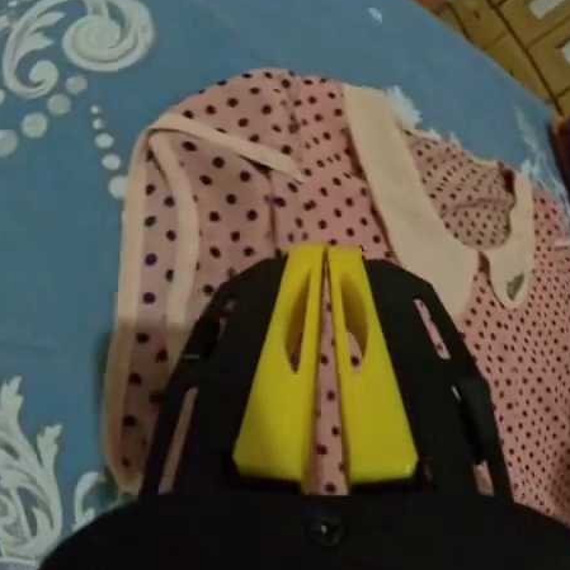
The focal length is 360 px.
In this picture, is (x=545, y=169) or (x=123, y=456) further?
(x=545, y=169)

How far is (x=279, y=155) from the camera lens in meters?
0.250

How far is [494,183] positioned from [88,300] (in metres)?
0.518

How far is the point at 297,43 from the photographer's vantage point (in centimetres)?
33.1

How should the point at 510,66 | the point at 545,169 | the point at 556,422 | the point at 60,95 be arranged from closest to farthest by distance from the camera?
the point at 60,95 < the point at 556,422 < the point at 545,169 < the point at 510,66

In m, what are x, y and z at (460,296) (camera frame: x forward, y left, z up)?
(0.333, -0.178, -0.013)

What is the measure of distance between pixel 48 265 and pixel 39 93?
13.4 cm

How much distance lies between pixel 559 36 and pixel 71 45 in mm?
2463

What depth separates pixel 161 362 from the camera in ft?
0.685

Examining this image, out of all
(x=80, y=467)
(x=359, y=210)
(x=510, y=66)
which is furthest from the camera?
(x=510, y=66)

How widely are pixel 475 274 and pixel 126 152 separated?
1.186 feet

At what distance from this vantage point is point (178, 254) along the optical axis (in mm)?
227

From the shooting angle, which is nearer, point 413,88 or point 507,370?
point 507,370

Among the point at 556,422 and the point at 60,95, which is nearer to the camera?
the point at 60,95

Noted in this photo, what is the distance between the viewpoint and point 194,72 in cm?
26.7

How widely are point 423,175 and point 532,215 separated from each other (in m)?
0.248

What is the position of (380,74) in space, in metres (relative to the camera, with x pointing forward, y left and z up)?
(0.383, -0.114, 0.263)

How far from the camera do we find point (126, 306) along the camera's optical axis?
207mm

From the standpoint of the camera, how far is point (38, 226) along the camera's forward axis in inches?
7.65

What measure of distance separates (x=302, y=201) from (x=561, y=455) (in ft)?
1.543

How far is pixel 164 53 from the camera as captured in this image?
25.9 cm

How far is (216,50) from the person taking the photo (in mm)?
282

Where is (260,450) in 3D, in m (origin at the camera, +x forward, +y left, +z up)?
(0.068, 0.005, -0.033)
